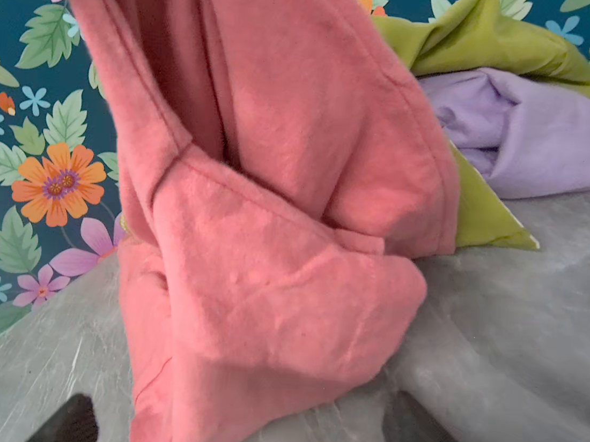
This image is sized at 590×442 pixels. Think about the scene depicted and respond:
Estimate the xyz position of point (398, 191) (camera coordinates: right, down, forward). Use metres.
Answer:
(0.039, -0.011, 0.152)

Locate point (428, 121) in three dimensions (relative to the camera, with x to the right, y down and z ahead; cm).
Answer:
(4.7, -3.4, 13.9)

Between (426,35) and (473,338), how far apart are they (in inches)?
6.79

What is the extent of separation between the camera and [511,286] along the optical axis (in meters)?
0.24

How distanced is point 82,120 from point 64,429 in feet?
1.35

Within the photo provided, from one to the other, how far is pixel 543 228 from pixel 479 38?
0.408 ft

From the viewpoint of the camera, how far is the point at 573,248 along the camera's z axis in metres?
0.25

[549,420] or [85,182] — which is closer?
[549,420]

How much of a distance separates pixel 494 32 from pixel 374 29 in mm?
180

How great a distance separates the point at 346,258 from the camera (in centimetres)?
13.1

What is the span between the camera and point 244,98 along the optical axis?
0.359 feet

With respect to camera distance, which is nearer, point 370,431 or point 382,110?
point 382,110

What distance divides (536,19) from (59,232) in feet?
1.76

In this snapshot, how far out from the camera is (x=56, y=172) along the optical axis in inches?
15.42

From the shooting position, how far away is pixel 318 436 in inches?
7.92

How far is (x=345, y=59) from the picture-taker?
11.4cm

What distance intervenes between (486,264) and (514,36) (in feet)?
0.47

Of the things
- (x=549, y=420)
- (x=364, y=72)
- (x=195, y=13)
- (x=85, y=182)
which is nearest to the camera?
(x=195, y=13)

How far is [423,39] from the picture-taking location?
239 millimetres

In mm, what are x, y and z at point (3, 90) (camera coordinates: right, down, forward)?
(-312, -132, 336)

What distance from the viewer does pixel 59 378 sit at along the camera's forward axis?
26.9 centimetres

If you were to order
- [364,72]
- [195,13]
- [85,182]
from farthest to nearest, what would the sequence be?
[85,182], [364,72], [195,13]
